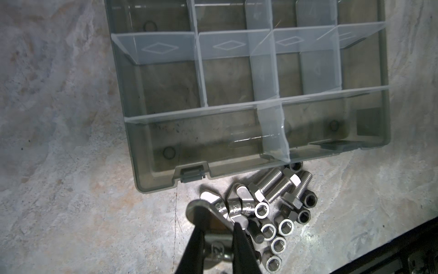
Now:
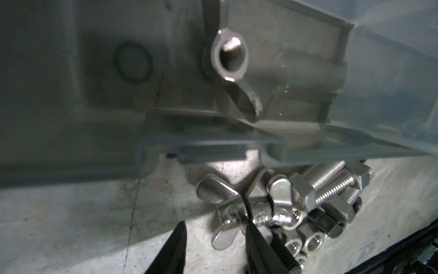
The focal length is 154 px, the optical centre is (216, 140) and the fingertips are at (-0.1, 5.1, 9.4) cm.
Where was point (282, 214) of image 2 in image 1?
[248, 206]
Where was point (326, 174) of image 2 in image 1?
[270, 181]
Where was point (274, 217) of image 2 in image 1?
[243, 208]
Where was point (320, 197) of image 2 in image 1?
[273, 194]
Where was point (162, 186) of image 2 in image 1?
[186, 199]
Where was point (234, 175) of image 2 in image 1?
[219, 189]
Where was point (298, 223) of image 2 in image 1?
[268, 214]
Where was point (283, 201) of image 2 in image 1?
[247, 199]
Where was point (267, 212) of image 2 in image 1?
[238, 205]
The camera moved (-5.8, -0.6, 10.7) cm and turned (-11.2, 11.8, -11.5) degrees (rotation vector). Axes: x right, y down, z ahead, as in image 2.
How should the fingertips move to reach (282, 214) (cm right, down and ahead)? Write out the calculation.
In image 1: (248, 206)
Lens distortion: small
With the camera's turn undone = (248, 206) rotated by (11.2, -11.8, 11.5) degrees = (205, 174)
Disparity in x = 205 - 282 = -77 px
Pixels from centre = 205 - 216 = -11 px
Depth = (focal length * move right - pixels from centre * move ahead) / disparity = (154 * (-5.8) - (-11) * 10.7) / (-77) = (-893.2 - (-117.7)) / (-77) = -775.5 / (-77) = 10.1 cm
Right of the camera: about 4.3 cm
Down from the camera: about 4.6 cm
From the fingertips = (right, down, depth) - fingertips = (4.3, 4.6, 10.1) - (-0.1, 5.1, 9.4) = (4.4, -0.5, 0.7) cm
Is that point where the fingertips would close? maybe
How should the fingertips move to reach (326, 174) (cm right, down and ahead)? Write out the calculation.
In image 1: (270, 181)
Lens distortion: small
With the camera's turn undone = (270, 181) rotated by (11.2, -11.8, 11.5) degrees = (230, 155)
Disparity in x = 230 - 326 = -96 px
Pixels from centre = 230 - 216 = 14 px
Depth = (focal length * move right - pixels from centre * move ahead) / disparity = (154 * (-5.8) - 14 * 10.7) / (-96) = (-893.2 - 149.8) / (-96) = -1043 / (-96) = 10.9 cm
Right of the camera = (x - centre x) * depth / focal length = (326 - 216) * 10.9 / 154 = 7.8 cm
Down from the camera = (y - centre y) * depth / focal length = (174 - 140) * 10.9 / 154 = 2.4 cm
From the fingertips = (right, down, depth) - fingertips = (7.8, 2.4, 10.9) - (-0.1, 5.1, 9.4) = (7.9, -2.7, 1.5) cm
Is that point where the fingertips would close? no
